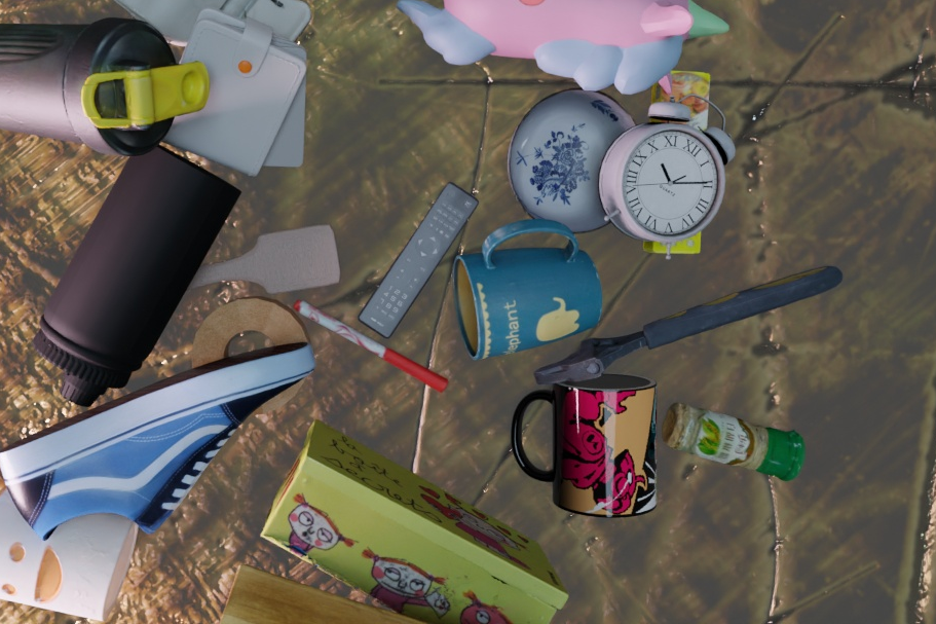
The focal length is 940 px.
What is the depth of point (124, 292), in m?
0.683
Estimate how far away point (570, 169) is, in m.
0.734
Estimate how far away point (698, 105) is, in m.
0.759
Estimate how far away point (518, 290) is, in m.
0.694
